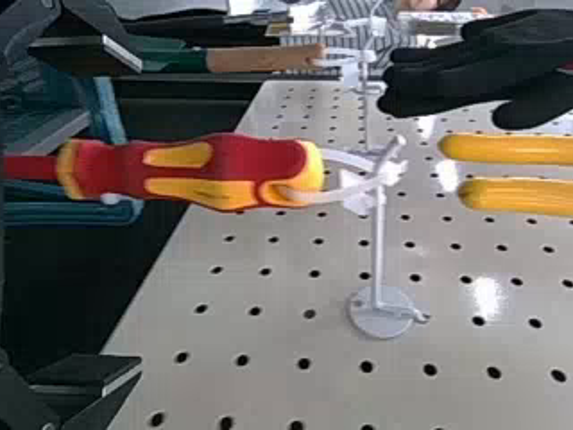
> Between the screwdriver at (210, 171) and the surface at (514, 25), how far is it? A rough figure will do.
About 0.26 m
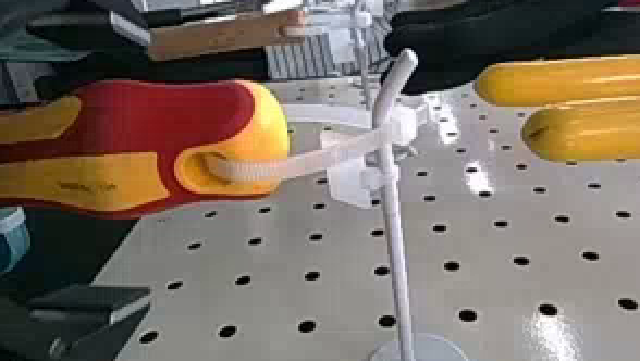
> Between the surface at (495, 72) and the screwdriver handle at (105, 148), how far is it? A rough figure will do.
About 0.10 m
